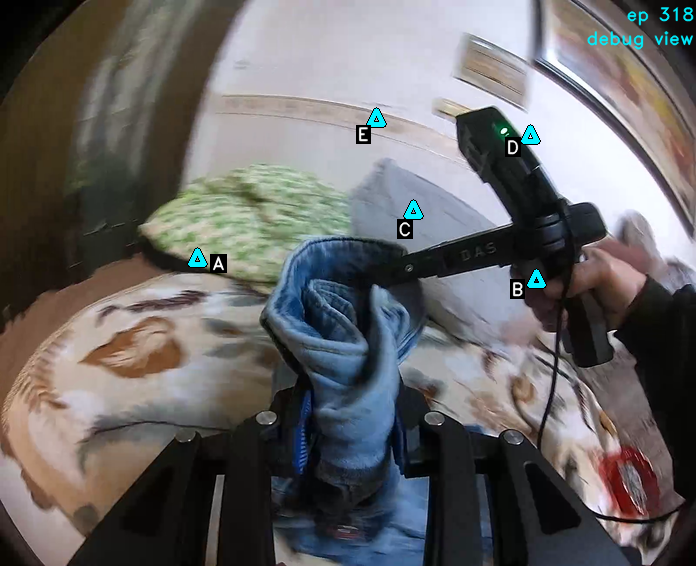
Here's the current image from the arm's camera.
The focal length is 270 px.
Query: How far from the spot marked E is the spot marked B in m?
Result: around 0.976 m
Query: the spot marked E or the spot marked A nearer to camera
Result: the spot marked A
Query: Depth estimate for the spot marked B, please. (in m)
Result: around 0.145 m
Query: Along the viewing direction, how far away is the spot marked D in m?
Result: around 0.747 m
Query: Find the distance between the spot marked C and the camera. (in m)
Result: around 0.689 m
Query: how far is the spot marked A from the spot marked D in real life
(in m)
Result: around 1.256 m
